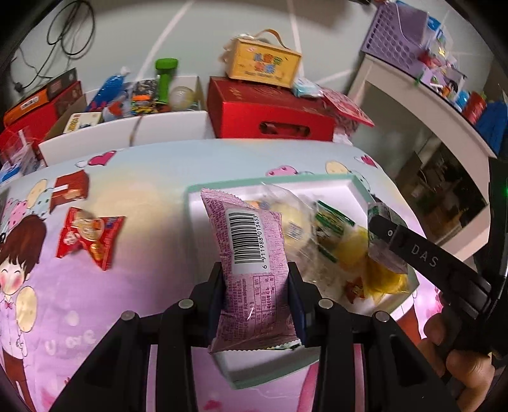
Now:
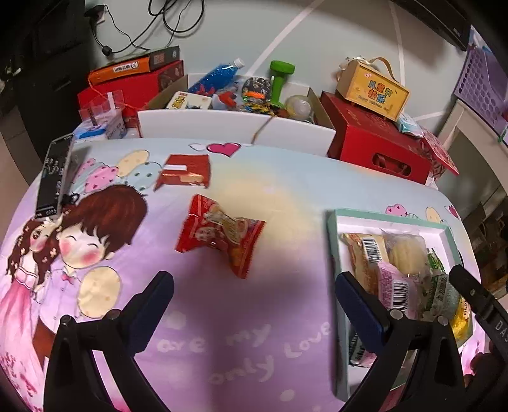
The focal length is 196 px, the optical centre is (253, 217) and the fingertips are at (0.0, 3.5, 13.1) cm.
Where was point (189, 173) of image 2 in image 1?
[69, 190]
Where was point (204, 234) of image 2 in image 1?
[68, 238]
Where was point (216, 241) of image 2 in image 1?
[80, 243]
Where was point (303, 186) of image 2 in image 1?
[169, 173]
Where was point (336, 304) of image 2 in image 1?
[194, 279]
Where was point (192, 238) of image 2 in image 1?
[64, 244]
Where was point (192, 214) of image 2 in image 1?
[66, 225]
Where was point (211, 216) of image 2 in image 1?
[73, 223]
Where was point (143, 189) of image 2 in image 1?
[43, 214]
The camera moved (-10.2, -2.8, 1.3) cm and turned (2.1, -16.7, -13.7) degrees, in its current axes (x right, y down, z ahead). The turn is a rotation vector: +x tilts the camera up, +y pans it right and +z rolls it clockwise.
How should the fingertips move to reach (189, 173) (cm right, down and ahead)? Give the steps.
Match in image 1: (69, 190)
Lens distortion: too large to triangulate
Depth ~ 24.2 cm
Right of the camera ~ -8.4 cm
Down from the camera ~ -5.9 cm
Offset = (right, down, depth) - fingertips = (-8.4, -5.9, 24.2) - (0.0, 3.5, 13.1) = (-8.4, -9.4, 11.1) cm
Is that point where the fingertips would close? no
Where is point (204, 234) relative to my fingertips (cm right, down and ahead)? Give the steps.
Match in image 1: (68, 238)
Lens distortion: too large to triangulate
Depth ~ 17.1 cm
Right of the camera = (x - centre x) * depth / focal length = (204 - 253) * 17.1 / 196 = -4.3 cm
Down from the camera = (y - centre y) * depth / focal length = (234 - 217) * 17.1 / 196 = 1.5 cm
Offset = (right, down, depth) - fingertips = (-4.3, 1.5, 17.1) - (0.0, 3.5, 13.1) = (-4.3, -2.0, 4.0) cm
Is that point where the fingertips would close? no
